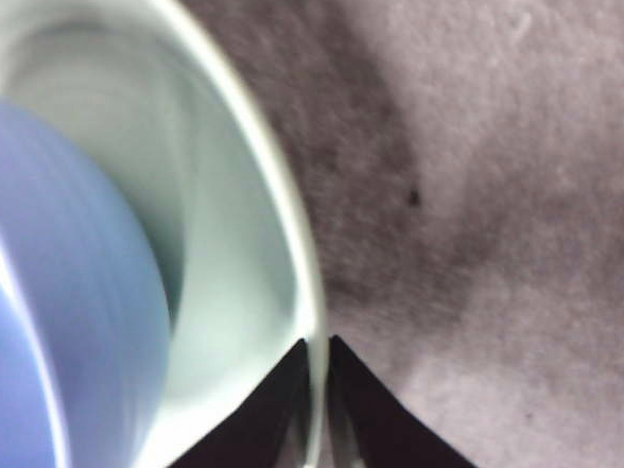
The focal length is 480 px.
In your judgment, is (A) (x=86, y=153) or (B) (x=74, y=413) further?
(A) (x=86, y=153)

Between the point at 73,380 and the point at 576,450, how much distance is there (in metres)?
0.117

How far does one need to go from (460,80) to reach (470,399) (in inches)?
3.11

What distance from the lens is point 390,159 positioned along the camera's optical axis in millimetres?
120

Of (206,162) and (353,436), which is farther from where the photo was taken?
(206,162)

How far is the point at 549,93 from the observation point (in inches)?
4.03

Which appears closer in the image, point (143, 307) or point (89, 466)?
point (89, 466)

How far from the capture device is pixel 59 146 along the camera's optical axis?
136 millimetres

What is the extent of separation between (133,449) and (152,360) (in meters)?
0.024

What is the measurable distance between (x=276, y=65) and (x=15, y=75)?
0.100m

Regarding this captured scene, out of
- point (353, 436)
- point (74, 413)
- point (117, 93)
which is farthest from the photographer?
point (117, 93)

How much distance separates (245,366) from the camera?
0.153 m

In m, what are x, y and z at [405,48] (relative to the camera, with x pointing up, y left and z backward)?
(0.044, -0.022, -0.113)

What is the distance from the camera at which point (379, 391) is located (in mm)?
92

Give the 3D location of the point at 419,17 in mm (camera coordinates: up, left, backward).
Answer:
(50, -25, -111)

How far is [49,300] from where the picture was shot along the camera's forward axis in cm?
10.6

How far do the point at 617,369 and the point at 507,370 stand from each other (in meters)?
0.023

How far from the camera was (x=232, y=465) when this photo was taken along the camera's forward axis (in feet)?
0.229

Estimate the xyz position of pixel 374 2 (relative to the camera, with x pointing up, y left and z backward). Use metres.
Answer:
(0.055, -0.015, -0.114)

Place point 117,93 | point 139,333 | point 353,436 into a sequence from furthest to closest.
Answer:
1. point 117,93
2. point 139,333
3. point 353,436

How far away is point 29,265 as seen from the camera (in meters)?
0.105

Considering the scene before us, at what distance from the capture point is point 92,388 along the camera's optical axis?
0.109m
